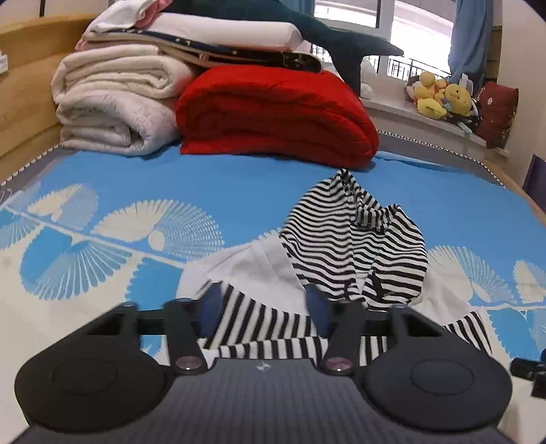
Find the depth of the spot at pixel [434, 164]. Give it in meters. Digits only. 0.811
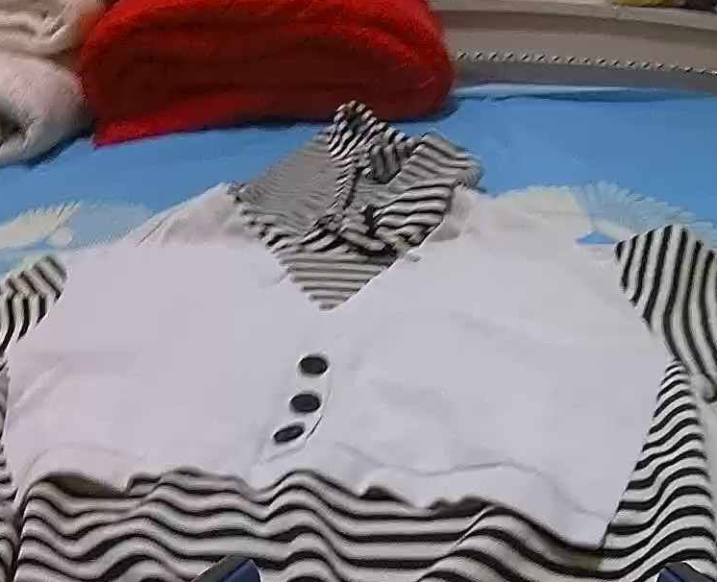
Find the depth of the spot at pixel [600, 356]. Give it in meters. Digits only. 0.490
